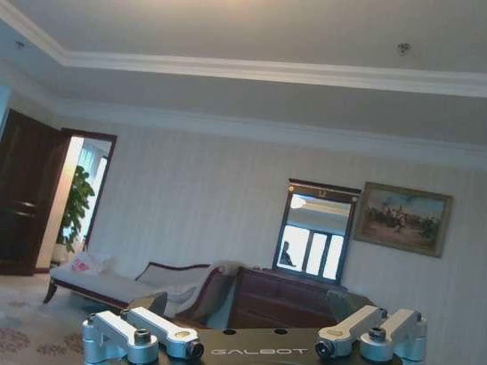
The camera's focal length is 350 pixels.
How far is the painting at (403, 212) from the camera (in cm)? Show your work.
True size ≈ 58.8 cm
Edges: (396, 247), (409, 189)
Apparent size = √((409 - 396)² + (247 - 189)²) = 59 px
Distance from the camera = focal length · true size / apparent size = 350 · 58.8 / 59 = 348.8 cm
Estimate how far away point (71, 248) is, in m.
5.212
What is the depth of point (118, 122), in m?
4.515
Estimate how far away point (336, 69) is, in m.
2.783
